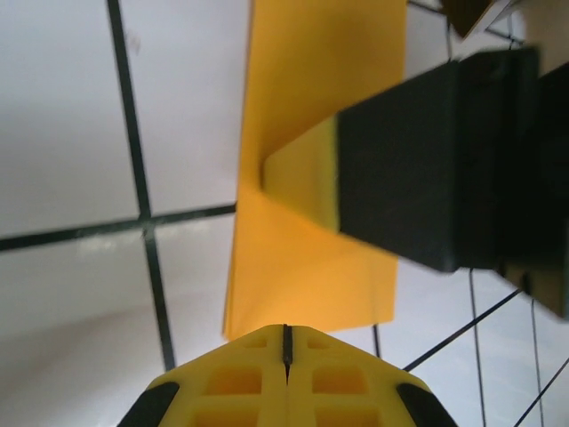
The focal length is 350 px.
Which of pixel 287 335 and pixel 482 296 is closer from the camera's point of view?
pixel 287 335

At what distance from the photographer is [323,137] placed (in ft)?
0.34

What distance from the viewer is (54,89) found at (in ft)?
0.31

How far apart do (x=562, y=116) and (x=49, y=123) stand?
130 mm

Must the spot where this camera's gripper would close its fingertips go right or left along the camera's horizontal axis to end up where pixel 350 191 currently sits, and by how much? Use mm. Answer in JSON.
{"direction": "right", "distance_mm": 18}

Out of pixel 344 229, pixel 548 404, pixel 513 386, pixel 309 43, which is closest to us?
pixel 344 229

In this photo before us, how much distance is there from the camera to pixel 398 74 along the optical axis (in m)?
0.19

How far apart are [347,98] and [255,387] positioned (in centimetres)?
13.4

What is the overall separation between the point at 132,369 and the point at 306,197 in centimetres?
7.5

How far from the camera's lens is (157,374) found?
111mm

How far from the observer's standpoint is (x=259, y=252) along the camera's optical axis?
13.4 centimetres

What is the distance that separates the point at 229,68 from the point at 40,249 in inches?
3.35

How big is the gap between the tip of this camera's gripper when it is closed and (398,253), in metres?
0.04

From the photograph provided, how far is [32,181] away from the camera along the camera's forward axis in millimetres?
92

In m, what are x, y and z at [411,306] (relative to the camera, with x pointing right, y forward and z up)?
(0.070, 0.191, -0.050)

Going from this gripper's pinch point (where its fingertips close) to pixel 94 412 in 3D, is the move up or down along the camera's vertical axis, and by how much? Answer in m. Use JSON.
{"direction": "down", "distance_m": 0.022}

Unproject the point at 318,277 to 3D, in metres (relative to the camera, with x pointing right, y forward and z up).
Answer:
(0.015, 0.152, -0.027)

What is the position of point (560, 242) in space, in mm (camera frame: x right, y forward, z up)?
(60, 75, -6)

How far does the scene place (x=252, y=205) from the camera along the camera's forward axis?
13.3 centimetres

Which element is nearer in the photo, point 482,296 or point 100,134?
point 100,134

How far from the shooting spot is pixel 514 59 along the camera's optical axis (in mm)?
86

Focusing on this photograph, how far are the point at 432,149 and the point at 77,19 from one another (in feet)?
0.34

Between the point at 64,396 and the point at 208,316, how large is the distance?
0.04m

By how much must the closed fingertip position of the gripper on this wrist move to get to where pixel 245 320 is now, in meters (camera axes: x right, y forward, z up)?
(-0.015, 0.036, -0.005)

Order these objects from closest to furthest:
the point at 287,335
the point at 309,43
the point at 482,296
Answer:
the point at 287,335 → the point at 309,43 → the point at 482,296

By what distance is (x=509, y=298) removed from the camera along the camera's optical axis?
0.27 m

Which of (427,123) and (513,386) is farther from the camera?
(513,386)
